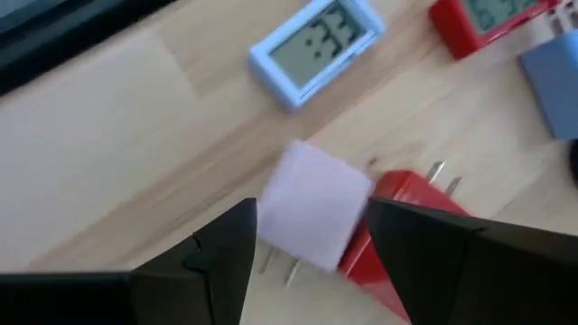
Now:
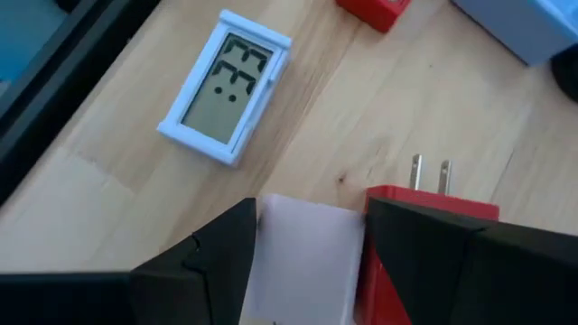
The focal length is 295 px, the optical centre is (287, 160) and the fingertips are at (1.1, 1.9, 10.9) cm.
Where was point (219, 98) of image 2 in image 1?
[307, 49]
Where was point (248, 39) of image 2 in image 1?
[351, 10]
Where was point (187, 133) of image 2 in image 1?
[272, 65]
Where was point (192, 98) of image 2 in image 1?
[286, 39]
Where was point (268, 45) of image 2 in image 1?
[365, 23]
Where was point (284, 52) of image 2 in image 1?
[375, 36]
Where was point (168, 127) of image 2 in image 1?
[259, 53]
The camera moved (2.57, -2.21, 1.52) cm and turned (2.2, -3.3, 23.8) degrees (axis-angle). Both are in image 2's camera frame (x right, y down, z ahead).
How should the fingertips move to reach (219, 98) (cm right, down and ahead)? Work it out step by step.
Match in image 1: (307, 49)
Lens distortion: small
Corrected for the turn = (307, 49) rotated by (-2.2, 3.3, -23.8) degrees = (280, 59)
Shift in x = 280 - 219 = 61 px
Pixels from centre = 280 - 287 = -7 px
Depth = (focal length * move right - pixels from centre * move ahead) / shift = (295 * 2.57 - (-7) * 1.52) / 61 = (758.15 - (-10.64)) / 61 = 768.79 / 61 = 12.6 cm
Right of the camera = (x - centre x) * depth / focal length = (219 - 287) * 12.6 / 295 = -2.9 cm
Down from the camera = (y - centre y) * depth / focal length = (98 - 160) * 12.6 / 295 = -2.6 cm
Offset = (right, down, depth) - fingertips = (-2.9, -2.6, 12.6) - (1.1, 1.9, 10.9) = (-4.0, -4.5, 1.7) cm
Between the fingers? no
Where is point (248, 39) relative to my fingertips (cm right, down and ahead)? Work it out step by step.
Match in image 1: (351, 10)
Lens distortion: small
Corrected for the turn = (351, 10) rotated by (-2.2, 3.3, -23.8) degrees = (304, 6)
Shift in x = 304 - 248 = 56 px
Pixels from centre = 304 - 287 = 17 px
Depth = (focal length * move right - pixels from centre * move ahead) / shift = (295 * 2.57 - 17 * 1.52) / 56 = (758.15 - 25.84) / 56 = 732.31 / 56 = 13.1 cm
Right of the camera = (x - centre x) * depth / focal length = (248 - 287) * 13.1 / 295 = -1.7 cm
Down from the camera = (y - centre y) * depth / focal length = (39 - 160) * 13.1 / 295 = -5.4 cm
Offset = (right, down, depth) - fingertips = (-1.7, -5.4, 13.1) - (1.1, 1.9, 10.9) = (-2.8, -7.3, 2.2) cm
Between the fingers? no
